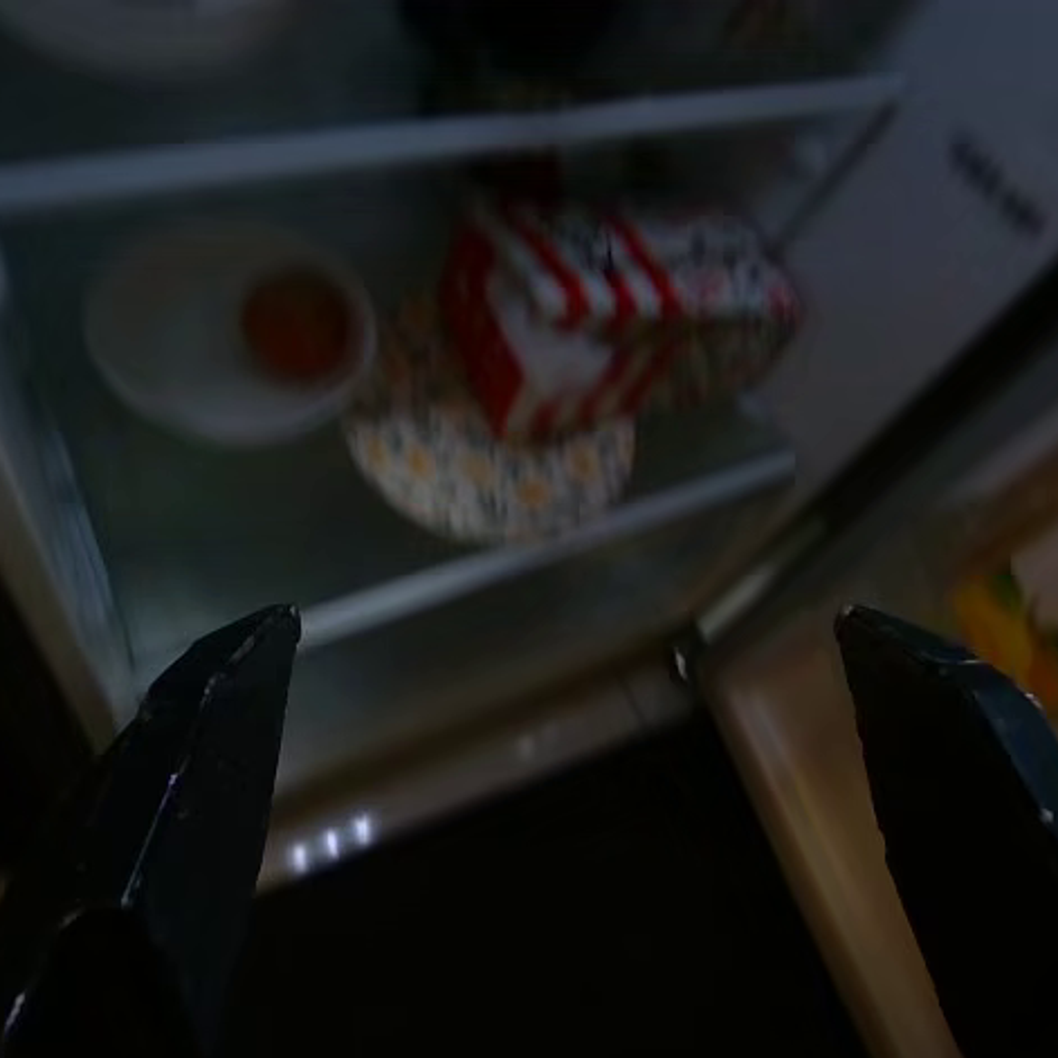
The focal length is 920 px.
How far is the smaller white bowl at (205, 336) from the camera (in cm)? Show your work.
True span: about 15.2 cm
Edge pixels: (84, 336), (376, 336)
Span in pixels = 376 - 84 = 292 px
Distance from the camera = focal length * true span / span in pixels = 920 * 15.2 / 292 = 47.9 cm
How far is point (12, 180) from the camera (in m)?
0.301
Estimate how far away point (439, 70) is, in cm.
36.5
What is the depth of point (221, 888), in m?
0.079
